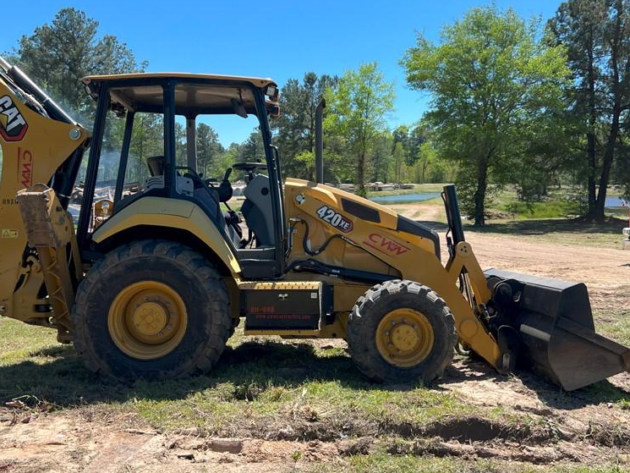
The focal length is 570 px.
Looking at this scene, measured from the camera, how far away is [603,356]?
5.10 metres

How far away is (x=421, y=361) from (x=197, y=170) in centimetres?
308

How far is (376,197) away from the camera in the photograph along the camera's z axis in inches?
2258

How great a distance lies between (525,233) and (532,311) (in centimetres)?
2227

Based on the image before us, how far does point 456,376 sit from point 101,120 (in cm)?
427

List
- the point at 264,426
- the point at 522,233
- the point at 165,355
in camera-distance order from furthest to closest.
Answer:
the point at 522,233 > the point at 165,355 > the point at 264,426

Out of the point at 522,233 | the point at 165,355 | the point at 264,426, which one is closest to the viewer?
the point at 264,426

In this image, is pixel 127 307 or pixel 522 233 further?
pixel 522 233

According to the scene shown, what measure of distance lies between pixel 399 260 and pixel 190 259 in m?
2.14

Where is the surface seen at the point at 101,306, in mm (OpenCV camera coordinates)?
(-1933, 633, 5108)

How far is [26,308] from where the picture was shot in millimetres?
5400

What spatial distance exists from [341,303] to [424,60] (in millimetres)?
27694

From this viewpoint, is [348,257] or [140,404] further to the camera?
[348,257]

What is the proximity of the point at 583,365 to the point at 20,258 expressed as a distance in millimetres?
5283

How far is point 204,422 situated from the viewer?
4.33 m

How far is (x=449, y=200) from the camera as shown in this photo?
240 inches

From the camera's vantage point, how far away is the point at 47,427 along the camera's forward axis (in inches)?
173

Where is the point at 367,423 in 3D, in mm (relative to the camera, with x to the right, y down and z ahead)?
(389, 1391, 4295)

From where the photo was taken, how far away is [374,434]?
4211 millimetres

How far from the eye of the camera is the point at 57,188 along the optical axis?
5653 millimetres

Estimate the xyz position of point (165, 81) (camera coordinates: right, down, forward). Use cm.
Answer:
(-145, -150, 544)

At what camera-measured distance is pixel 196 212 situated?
5311mm

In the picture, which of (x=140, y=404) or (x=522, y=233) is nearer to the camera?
(x=140, y=404)
